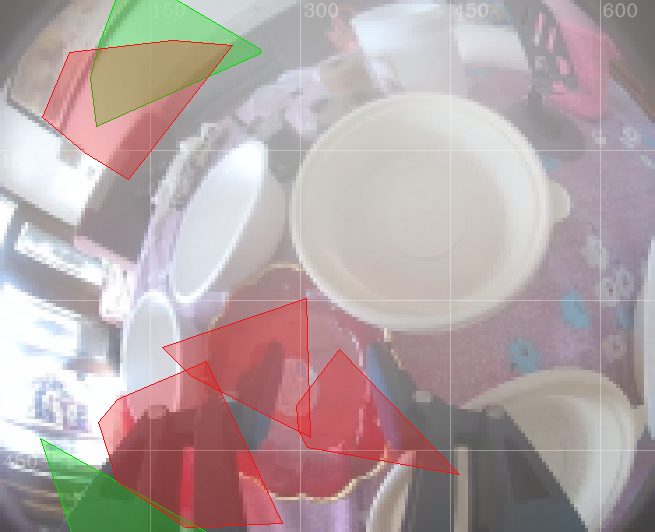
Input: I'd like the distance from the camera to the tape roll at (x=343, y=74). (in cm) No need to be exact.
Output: Looking through the camera, the tape roll at (x=343, y=74) is about 13 cm away.
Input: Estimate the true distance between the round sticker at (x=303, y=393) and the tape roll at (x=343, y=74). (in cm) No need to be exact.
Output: The Euclidean distance from the round sticker at (x=303, y=393) to the tape roll at (x=343, y=74) measures 22 cm.
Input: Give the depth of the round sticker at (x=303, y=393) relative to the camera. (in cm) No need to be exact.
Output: Seen from the camera, the round sticker at (x=303, y=393) lies at a depth of 16 cm.
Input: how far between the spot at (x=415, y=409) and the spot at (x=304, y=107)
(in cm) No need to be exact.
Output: The spot at (x=415, y=409) and the spot at (x=304, y=107) are 24 cm apart.
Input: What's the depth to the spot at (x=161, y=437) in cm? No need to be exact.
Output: From the viewpoint of this photo, the spot at (x=161, y=437) is 5 cm away.
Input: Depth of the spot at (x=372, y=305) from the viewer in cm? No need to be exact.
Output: The camera is separated from the spot at (x=372, y=305) by 11 cm.
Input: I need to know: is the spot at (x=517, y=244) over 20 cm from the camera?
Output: no
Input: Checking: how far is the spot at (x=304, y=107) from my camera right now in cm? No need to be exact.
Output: The spot at (x=304, y=107) sits 19 cm from the camera.
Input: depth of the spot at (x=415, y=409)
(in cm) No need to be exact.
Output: From the viewpoint of this photo, the spot at (x=415, y=409) is 7 cm away.
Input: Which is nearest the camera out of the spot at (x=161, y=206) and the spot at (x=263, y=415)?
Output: Comparing the spot at (x=161, y=206) and the spot at (x=263, y=415), the smaller distance from the camera belongs to the spot at (x=263, y=415).
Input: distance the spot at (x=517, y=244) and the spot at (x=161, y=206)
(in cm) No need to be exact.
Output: The Euclidean distance from the spot at (x=517, y=244) to the spot at (x=161, y=206) measures 52 cm.
